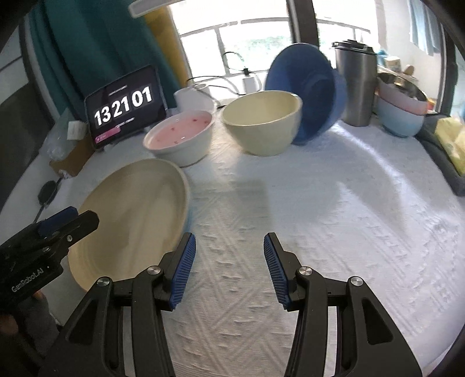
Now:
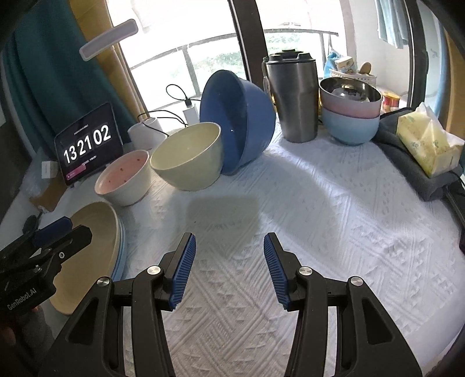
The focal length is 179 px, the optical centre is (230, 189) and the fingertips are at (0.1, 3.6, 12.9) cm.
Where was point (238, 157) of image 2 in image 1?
[311, 129]
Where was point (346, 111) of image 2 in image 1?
[401, 105]
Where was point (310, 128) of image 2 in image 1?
[367, 114]
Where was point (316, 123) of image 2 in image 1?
[371, 111]
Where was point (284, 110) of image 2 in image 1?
[347, 94]
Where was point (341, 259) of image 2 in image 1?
[406, 229]
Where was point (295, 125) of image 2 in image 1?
[355, 109]
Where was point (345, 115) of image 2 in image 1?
[400, 109]
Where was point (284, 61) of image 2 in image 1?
[353, 49]
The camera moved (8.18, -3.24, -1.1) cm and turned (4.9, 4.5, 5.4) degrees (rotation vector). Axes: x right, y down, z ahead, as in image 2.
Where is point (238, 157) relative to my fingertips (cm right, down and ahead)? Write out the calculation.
In image 1: (311, 129)
Lens distortion: too large to triangulate
Depth ≈ 29.0 cm
Right of the camera ≈ 1.4 cm
Down from the camera ≈ -5.3 cm
Offset = (right, down, depth) - fingertips = (1.4, -5.3, 29.0) - (0.1, 3.6, 12.9) = (1.3, -8.9, 16.1) cm
If I closed now, would that point be between the fingertips? no
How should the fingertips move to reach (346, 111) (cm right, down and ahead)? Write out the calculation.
In image 1: (401, 105)
Lens distortion: too large to triangulate
Depth ≈ 21.2 cm
Right of the camera ≈ 17.7 cm
Down from the camera ≈ -11.9 cm
Offset = (right, down, depth) - fingertips = (17.7, -11.9, 21.2) - (0.1, 3.6, 12.9) = (17.6, -15.5, 8.3) cm
If I closed now, would that point be between the fingertips? no
